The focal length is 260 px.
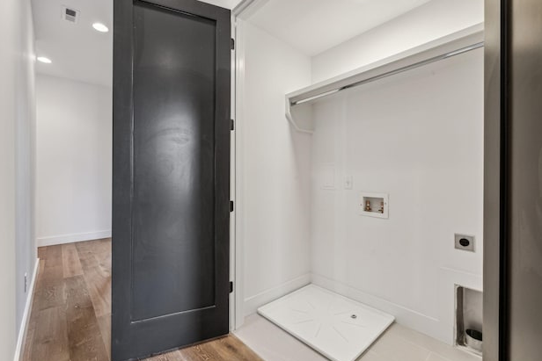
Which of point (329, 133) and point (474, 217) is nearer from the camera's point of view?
point (474, 217)

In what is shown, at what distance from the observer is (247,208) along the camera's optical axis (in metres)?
2.21

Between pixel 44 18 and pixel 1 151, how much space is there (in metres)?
2.29

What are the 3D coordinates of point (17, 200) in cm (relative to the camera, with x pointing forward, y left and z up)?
(162, 157, -12)

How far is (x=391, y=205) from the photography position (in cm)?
217

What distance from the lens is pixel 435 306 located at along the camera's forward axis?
6.27ft

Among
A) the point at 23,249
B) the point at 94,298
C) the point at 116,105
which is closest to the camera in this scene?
the point at 116,105

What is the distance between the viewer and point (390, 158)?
2.19 m

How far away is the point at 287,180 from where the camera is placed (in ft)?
8.54

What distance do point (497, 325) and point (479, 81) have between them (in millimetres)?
1761

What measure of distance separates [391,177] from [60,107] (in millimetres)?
4855

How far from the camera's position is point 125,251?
1.57 m

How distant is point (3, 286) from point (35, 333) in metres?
1.02

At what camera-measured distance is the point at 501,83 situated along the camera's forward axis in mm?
499

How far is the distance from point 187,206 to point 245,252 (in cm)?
71

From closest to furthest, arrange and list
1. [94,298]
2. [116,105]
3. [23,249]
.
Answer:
[116,105], [23,249], [94,298]

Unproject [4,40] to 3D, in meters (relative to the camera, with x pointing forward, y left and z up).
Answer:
(1.23, 1.25, 0.66)

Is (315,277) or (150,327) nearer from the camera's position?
(150,327)

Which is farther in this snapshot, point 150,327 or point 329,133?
point 329,133

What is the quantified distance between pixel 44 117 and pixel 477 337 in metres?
5.69

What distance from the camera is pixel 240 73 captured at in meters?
1.99

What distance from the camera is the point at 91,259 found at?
3463 mm

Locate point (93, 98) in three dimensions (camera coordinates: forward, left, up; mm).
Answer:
(4430, 2988, 1380)
